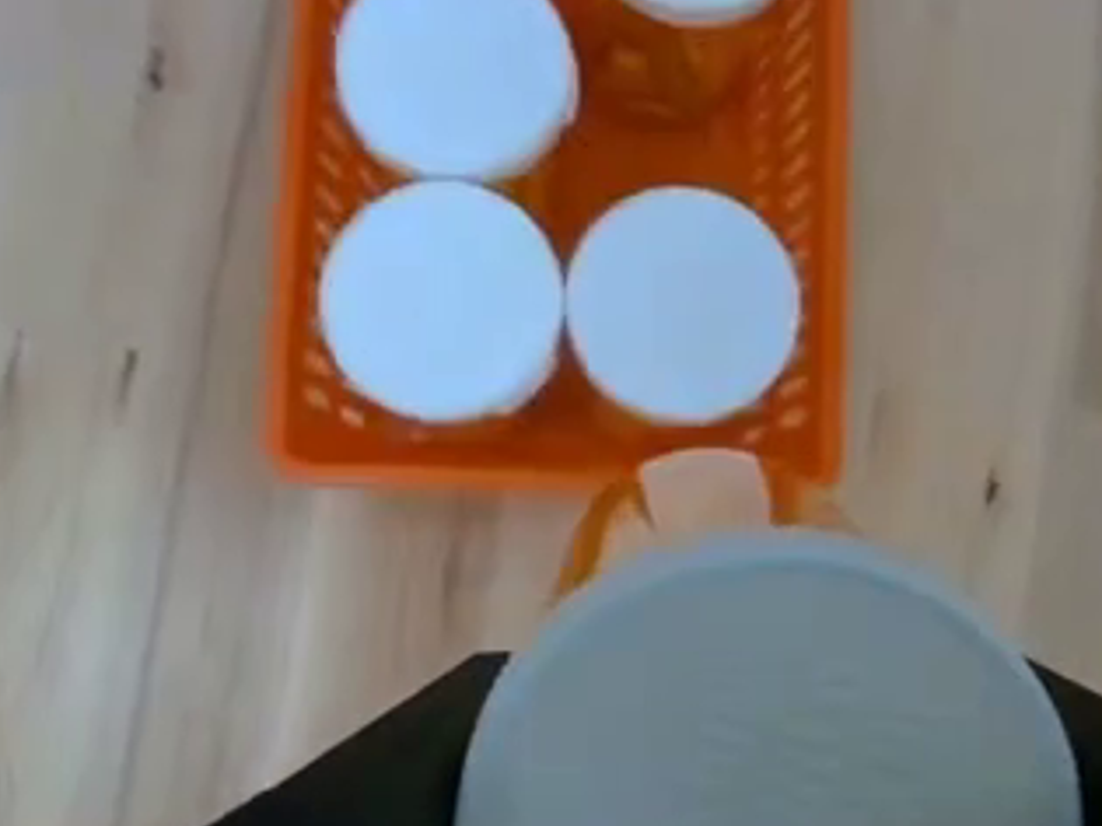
The white cap @ (439, 285) less wide than 87 millimetres?
Yes.
Depth comparison between the orange basket @ (764, 148) and the white cap @ (439, 285): which is farther?
That would be the orange basket.
